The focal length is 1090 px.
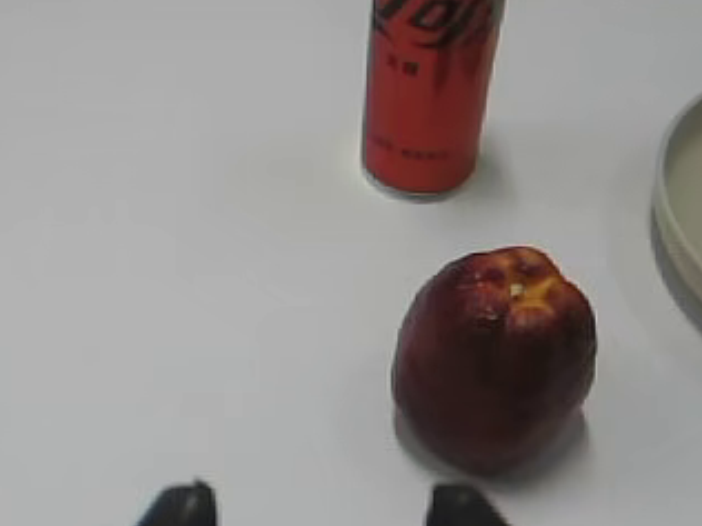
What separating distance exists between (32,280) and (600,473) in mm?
237

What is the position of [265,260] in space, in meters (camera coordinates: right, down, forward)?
(-0.036, -0.001, 0.460)

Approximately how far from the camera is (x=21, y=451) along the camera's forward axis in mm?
388

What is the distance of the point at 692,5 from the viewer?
0.615m

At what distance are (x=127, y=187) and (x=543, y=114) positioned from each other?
0.204 m

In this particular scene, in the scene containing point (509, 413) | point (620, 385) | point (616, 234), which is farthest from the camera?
point (616, 234)

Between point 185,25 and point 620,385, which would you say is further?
point 185,25

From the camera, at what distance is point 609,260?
1.526ft

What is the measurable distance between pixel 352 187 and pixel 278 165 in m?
0.037

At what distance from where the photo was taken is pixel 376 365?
0.419 metres

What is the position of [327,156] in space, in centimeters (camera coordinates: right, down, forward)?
(-1.1, -5.0, 51.0)

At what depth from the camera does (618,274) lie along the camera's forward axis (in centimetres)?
46.0

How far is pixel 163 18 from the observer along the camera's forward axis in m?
0.590

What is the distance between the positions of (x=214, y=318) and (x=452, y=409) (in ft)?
0.393

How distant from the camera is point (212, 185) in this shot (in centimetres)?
49.2

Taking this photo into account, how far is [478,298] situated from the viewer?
347mm

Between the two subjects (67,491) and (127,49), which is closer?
(67,491)

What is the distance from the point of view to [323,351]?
1.391 feet

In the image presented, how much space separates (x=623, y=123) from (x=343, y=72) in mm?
140

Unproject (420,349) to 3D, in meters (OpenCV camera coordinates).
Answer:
(0.023, 0.029, 0.361)

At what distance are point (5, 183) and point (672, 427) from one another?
301mm

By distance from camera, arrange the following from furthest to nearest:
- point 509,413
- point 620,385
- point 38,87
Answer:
point 38,87, point 620,385, point 509,413
